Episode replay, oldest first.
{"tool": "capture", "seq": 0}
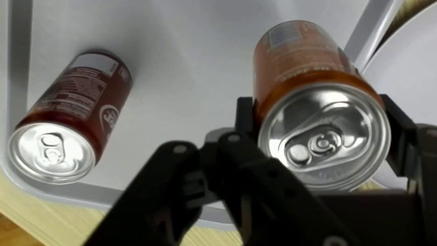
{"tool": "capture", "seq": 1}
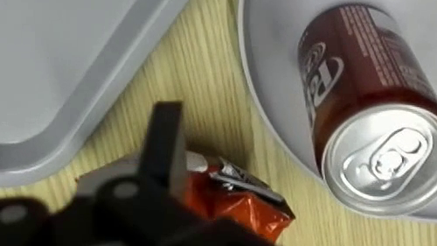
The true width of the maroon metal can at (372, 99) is 5.4cm.
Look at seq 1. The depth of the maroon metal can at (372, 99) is 24.5cm.
